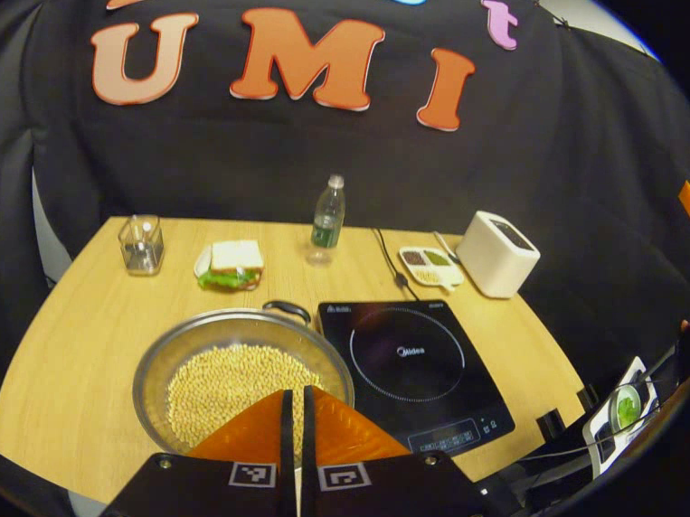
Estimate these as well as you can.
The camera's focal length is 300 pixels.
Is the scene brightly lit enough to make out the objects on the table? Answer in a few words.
Yes, it is well lit
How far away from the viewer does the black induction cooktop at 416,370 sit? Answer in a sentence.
The black induction cooktop at 416,370 lies at roughly 373 millimetres from the camera.
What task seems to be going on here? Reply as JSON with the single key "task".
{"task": "handling a metal pan of small yellow beans or grains in a cooking setup"}
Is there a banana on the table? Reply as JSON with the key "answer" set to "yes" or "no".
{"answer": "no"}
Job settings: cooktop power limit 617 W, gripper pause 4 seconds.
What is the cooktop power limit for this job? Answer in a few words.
617 W
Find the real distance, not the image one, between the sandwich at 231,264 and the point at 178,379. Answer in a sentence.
The vector from the sandwich at 231,264 to the point at 178,379 has a length of 265 millimetres.
